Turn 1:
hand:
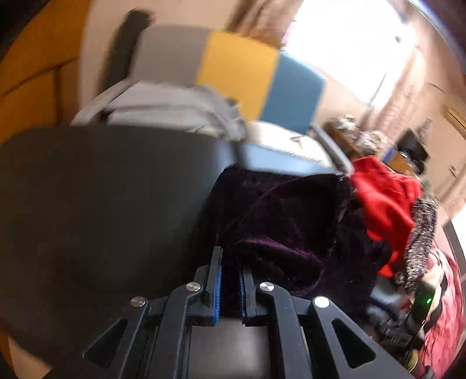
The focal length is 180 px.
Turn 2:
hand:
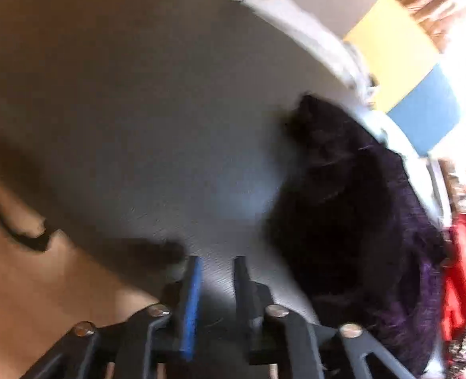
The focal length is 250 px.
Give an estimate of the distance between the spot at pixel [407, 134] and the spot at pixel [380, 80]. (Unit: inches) around 13.8 inches
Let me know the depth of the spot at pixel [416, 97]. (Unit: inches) around 36.3 inches
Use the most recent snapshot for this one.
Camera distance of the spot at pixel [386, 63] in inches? around 34.5 inches
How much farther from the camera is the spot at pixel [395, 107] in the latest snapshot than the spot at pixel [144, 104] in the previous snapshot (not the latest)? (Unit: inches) 12.9 inches
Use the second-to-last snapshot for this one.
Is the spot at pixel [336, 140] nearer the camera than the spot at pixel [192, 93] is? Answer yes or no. no
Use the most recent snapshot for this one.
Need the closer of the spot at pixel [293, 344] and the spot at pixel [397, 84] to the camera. the spot at pixel [293, 344]
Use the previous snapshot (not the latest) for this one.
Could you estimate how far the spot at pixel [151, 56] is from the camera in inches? around 27.0 inches
